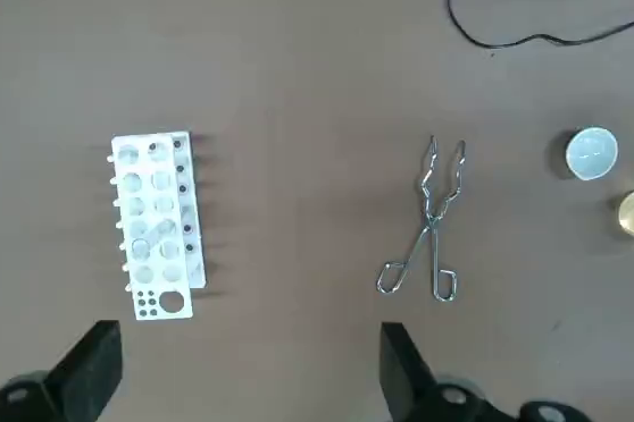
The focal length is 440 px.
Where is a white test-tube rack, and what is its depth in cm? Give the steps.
Position in the image: (157, 225)
Endpoints: (148, 134), (168, 318)
Apparent size = sqrt((168 - 148)^2 + (318 - 134)^2) = 185 px
Real size: about 22.3 cm
Distance from the camera = focal length * real size / apparent size = 440 * 22.3 / 185 = 53.0 cm
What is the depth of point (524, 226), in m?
0.61
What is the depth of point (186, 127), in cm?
59.0
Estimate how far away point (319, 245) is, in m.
0.62
